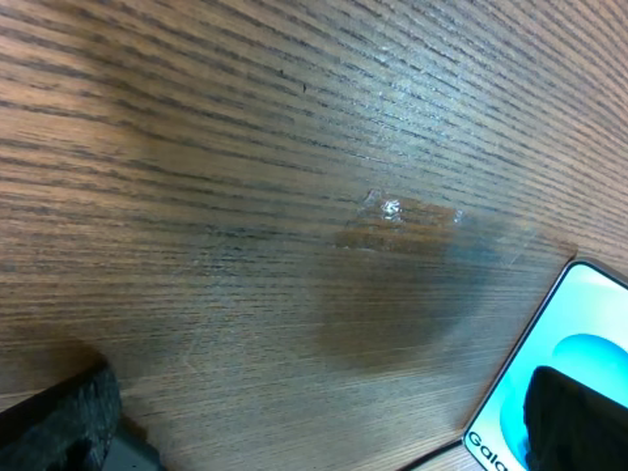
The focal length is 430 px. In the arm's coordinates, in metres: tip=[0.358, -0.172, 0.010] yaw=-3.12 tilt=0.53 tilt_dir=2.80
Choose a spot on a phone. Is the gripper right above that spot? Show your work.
Phone: at (619, 339)
Where the gripper would land: (277, 311)
Offset right in the image ≈ 0.136 m
Offset up in the image ≈ -0.054 m
Image right, in the arm's axes = (cos(yaw), sin(yaw)) = (cos(-3.12), sin(-3.12)) = (-1.000, -0.022)
Image up, in the arm's axes = (-sin(yaw), cos(yaw)) = (0.022, -1.000)
Move = offset right * image right + offset up * image up = 0.136 * (-1.000, -0.022) + (-0.054) * (0.022, -1.000) = (-0.137, 0.051) m
Target = tip + move = (0.358, -0.172) + (-0.137, 0.051) = (0.221, -0.121) m
Distance to move = sqrt((-0.137)^2 + 0.051^2) = 0.146 m
Lined up (within 0.02 m)? 0.146 >= 0.02, so no
